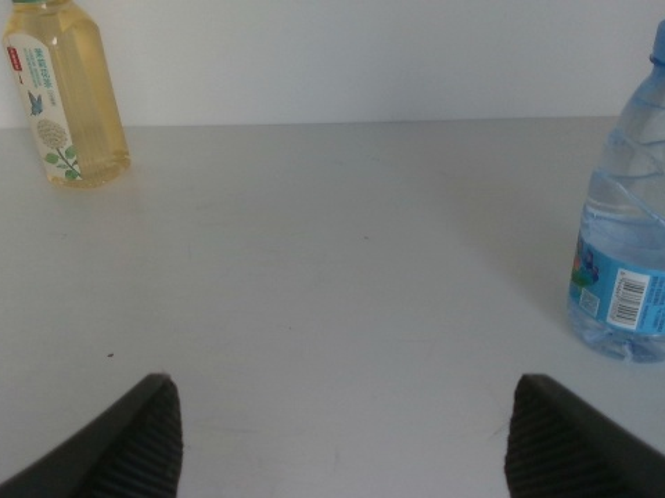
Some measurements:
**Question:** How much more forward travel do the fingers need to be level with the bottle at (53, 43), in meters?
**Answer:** About 0.390 m along the axis.

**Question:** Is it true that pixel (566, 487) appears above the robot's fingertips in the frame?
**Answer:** No.

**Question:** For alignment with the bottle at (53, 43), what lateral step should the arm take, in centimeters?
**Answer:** Approximately 20.1 cm left.

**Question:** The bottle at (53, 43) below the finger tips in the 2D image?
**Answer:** No.

